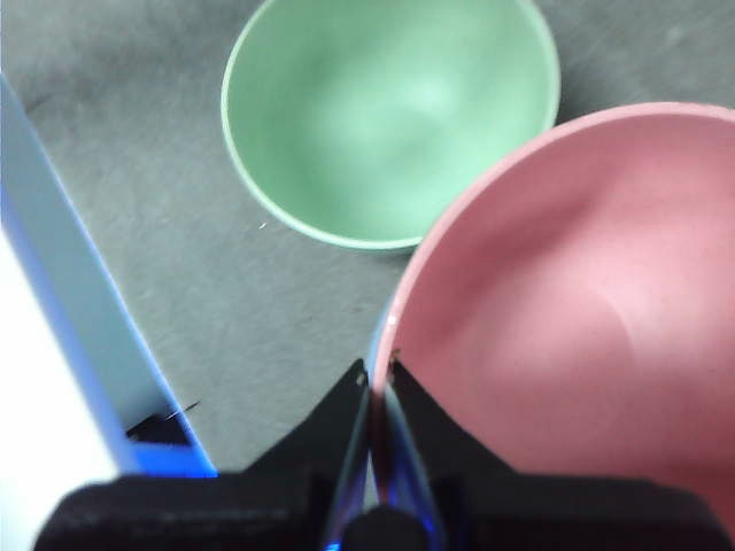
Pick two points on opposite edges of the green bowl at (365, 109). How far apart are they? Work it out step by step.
Real span ≈ 14.4 cm
Opposite edges: (223, 124), (551, 124)
Span in pixels = 551 - 223 = 328 px
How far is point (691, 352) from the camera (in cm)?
17.4
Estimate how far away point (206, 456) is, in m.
0.27
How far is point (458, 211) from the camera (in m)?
0.12
